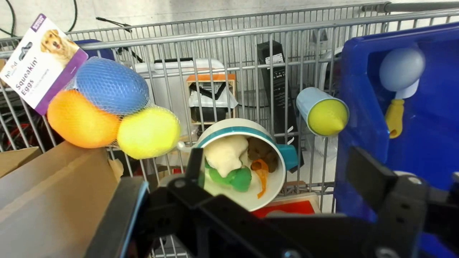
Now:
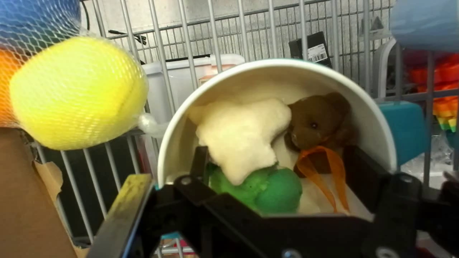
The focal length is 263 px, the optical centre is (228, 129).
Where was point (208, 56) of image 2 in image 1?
[192, 59]
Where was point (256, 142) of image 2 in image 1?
[233, 158]
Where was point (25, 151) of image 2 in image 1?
[104, 154]
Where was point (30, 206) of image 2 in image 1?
[108, 184]
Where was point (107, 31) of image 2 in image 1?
[94, 18]
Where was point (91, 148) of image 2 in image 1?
hidden
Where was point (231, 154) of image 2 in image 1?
[221, 163]
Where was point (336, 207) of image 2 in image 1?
[265, 183]
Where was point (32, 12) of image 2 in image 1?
[134, 100]
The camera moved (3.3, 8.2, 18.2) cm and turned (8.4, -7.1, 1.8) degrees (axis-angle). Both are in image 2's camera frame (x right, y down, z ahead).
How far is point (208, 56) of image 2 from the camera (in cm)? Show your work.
Same point in image 1: (192, 59)
Lens distortion: small
Corrected for the turn = (192, 59) rotated by (-8.4, 7.1, -1.8) degrees = (224, 100)
Parallax in y = 100 - 56 = 44 px
Pixels from centre = 100 - 129 = -29 px
Depth = (focal length × move down - pixels from centre × move ahead) / parallax = (263 × 8.2 - (-29) × 18.2) / 44 = (2156.6 - (-527.8)) / 44 = 2684.4 / 44 = 61.0 cm
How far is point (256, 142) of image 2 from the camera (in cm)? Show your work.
Same point in image 1: (233, 158)
Lens distortion: small
Corrected for the turn = (233, 158) rotated by (-8.4, 7.1, -1.8) degrees = (268, 198)
Parallax in y = 198 - 142 = 56 px
Pixels from centre = 198 - 129 = 69 px
Depth = (focal length × move down - pixels from centre × move ahead) / parallax = (263 × 8.2 - 69 × 18.2) / 56 = (2156.6 - 1255.8) / 56 = 900.8 / 56 = 16.1 cm
